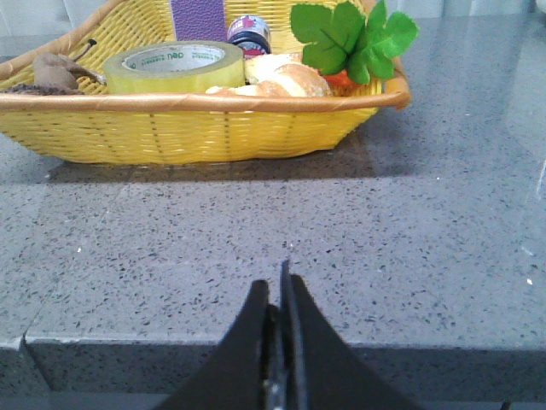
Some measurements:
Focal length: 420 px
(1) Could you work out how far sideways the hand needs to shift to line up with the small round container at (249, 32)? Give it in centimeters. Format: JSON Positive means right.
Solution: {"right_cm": -2.6}
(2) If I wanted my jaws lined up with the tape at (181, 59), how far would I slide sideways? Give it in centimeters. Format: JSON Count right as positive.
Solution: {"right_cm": -8.6}
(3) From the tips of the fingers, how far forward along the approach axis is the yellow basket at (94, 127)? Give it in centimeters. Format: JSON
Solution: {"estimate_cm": 16.8}
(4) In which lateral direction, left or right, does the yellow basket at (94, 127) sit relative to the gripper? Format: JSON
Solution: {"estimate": "left"}
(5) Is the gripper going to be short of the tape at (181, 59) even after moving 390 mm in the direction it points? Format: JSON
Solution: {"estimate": false}
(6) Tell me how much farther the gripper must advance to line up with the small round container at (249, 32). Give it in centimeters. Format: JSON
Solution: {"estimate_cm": 35.0}
